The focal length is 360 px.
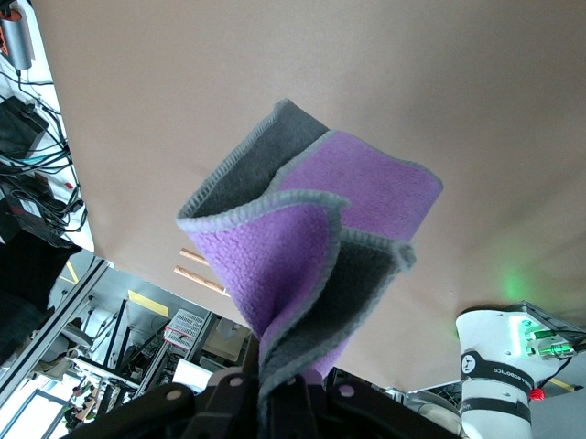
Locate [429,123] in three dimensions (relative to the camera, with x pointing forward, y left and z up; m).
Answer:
(0.490, -0.187, 0.135)

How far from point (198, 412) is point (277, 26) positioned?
0.468 metres

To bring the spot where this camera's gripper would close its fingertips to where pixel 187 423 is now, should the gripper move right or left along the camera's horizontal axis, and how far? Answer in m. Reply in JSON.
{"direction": "left", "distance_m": 0.022}

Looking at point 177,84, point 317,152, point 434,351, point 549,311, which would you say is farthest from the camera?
point 434,351

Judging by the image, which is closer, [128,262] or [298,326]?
[298,326]

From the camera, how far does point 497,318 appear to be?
29.33 inches

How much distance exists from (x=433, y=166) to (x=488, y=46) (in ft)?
0.604

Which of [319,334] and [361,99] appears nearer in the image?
[319,334]

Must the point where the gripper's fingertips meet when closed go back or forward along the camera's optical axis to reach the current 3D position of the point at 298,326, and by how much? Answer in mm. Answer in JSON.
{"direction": "back", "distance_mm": 32}

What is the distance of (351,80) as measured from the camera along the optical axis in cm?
47.9

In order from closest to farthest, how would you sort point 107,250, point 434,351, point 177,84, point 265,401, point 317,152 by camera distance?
point 265,401 → point 317,152 → point 177,84 → point 434,351 → point 107,250

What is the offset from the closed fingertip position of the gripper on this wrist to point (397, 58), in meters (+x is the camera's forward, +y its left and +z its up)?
(0.274, -0.138, 0.262)

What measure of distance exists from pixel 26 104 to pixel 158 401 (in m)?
0.894

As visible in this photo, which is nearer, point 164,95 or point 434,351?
point 164,95

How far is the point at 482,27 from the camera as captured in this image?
38.5cm

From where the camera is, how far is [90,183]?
914mm

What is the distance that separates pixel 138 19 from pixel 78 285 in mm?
1040

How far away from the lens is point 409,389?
1283 mm

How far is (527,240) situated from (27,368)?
4.911 ft

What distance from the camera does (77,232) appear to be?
3.818 ft

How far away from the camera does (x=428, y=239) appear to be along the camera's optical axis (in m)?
0.663

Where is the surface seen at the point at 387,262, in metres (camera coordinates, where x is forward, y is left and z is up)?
(0.127, -0.033, -0.015)

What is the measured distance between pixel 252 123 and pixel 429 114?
10.98 inches

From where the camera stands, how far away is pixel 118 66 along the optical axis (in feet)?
1.941

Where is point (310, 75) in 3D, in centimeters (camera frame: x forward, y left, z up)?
(49.3, -2.2, 20.3)

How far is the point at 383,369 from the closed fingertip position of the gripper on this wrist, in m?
1.192

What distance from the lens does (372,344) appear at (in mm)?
1095
